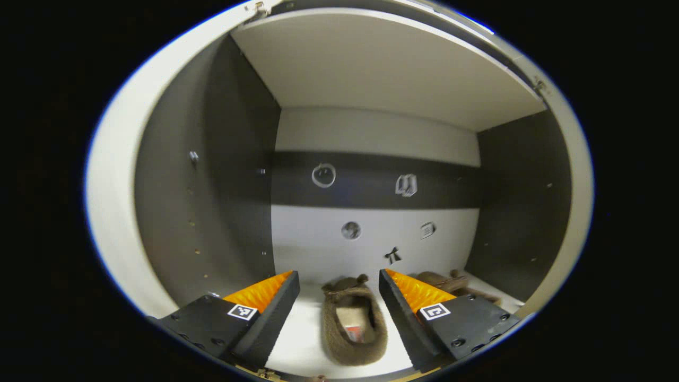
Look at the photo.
Q: What's the depth to the spot at pixel <298, 225>?
A: 323mm
Q: What's the depth to the spot at pixel <410, 213>?
A: 318mm
Q: What's the depth to the spot at pixel <295, 241>?
A: 325mm
